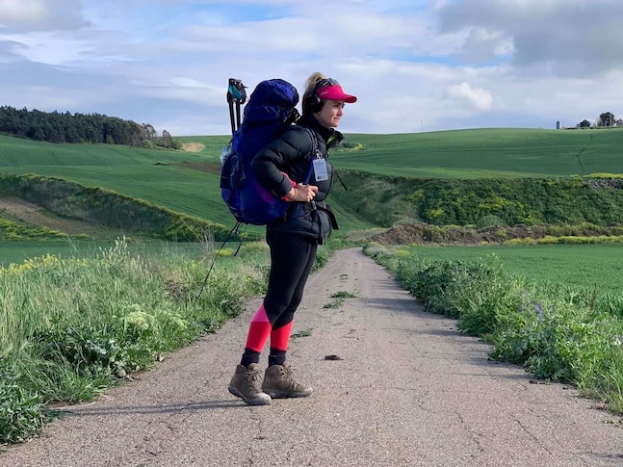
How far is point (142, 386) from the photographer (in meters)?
5.62

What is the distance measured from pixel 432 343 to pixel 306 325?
1.99 metres

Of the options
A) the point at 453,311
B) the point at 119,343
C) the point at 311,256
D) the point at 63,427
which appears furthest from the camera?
the point at 453,311

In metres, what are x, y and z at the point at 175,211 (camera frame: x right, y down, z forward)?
(-12.29, -2.01, 64.56)

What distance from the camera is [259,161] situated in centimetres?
471

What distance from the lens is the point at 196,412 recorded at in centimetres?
473

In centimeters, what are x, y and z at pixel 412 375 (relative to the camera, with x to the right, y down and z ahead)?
(85, 118, 593)

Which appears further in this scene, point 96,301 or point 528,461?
point 96,301

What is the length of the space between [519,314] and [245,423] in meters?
4.40

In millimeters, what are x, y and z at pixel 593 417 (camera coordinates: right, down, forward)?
(1849, 1205, 4634)

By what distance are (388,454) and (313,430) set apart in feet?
1.96

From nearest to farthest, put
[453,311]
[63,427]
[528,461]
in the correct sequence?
[528,461], [63,427], [453,311]

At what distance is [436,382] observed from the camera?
5.63 m

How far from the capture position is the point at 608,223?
225 ft

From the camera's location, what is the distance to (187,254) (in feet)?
48.7

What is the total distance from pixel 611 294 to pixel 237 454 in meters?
14.2

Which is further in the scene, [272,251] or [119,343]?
[119,343]

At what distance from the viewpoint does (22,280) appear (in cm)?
806

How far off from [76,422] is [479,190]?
256ft

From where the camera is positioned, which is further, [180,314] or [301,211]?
[180,314]

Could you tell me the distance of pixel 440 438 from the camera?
4.03 meters

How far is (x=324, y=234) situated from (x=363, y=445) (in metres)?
1.75

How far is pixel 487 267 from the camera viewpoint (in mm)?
12916
